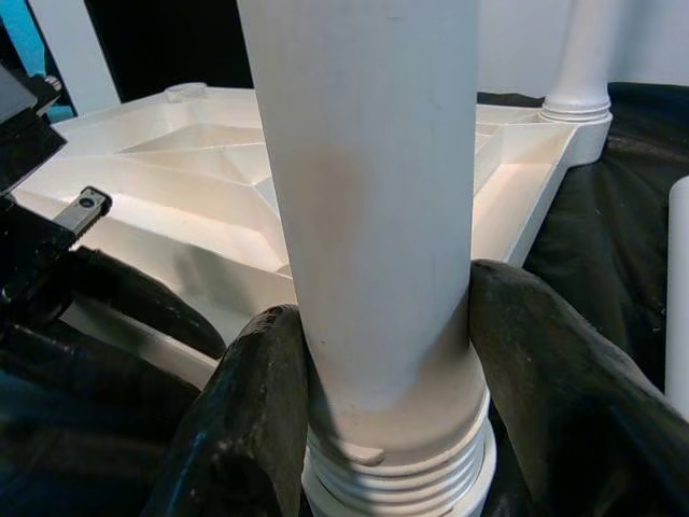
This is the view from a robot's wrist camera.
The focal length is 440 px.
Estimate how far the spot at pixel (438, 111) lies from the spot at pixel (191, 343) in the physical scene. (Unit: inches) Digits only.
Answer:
5.1
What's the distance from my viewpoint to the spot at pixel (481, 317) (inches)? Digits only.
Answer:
3.3
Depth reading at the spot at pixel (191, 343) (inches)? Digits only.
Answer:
6.3
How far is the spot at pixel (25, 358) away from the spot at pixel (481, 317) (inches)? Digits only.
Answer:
5.6
